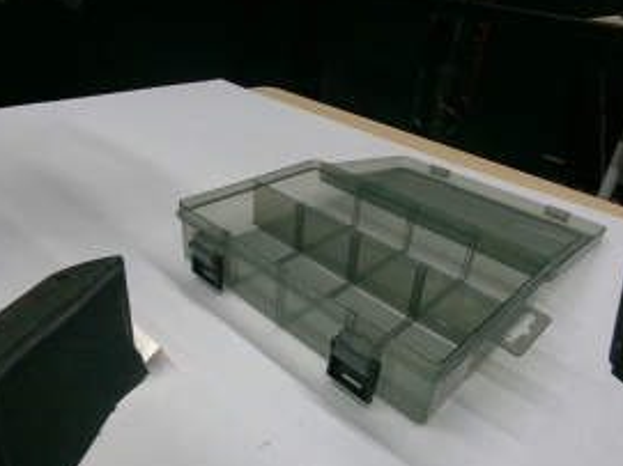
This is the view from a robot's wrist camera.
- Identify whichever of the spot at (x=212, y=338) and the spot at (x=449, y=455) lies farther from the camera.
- The spot at (x=212, y=338).
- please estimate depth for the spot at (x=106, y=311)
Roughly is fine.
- 81 millimeters.
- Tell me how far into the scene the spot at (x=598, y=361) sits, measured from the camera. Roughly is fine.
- 278 millimeters.
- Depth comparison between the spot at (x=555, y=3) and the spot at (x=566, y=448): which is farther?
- The spot at (x=555, y=3).
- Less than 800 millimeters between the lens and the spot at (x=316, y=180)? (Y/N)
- Y.
